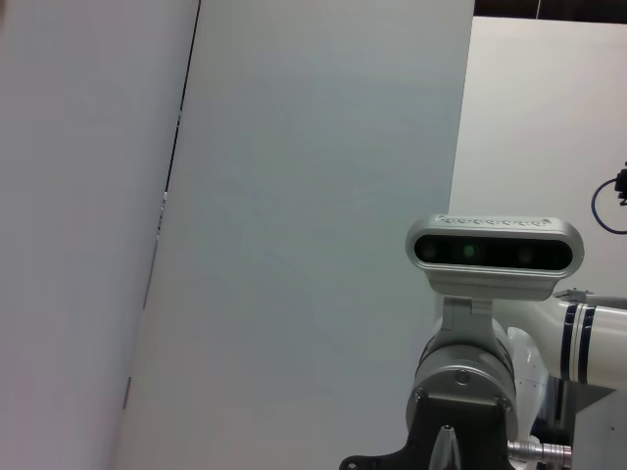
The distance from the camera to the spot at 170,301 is 83 centimeters.
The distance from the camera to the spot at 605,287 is 246 centimeters.
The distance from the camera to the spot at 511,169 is 263 centimeters.
